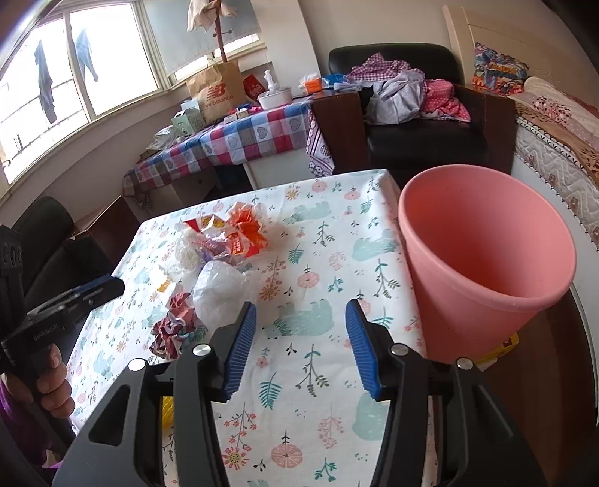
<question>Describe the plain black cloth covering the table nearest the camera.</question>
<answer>The cloth on the nearest table isn't plain black; it's white with a print of plants and animal shapes.</answer>
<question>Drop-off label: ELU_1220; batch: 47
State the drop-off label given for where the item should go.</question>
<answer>The drop-off label is ELU_1220.</answer>
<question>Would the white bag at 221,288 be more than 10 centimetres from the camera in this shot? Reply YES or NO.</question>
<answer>YES.</answer>
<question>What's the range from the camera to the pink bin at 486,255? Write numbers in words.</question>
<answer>Twenty-seven centimetres.</answer>
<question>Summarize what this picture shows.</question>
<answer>A gripper with blue-padded jaws reaches over a patterned table holding crumpled wrappers and plastic, beside a large pink bin in a room with a black armchair and a bed.</answer>
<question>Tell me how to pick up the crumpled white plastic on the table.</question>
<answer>Pinch it gently and lift straight up.</answer>
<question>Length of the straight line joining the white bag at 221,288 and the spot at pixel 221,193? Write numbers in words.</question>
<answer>One hundred sixty-one centimetres.</answer>
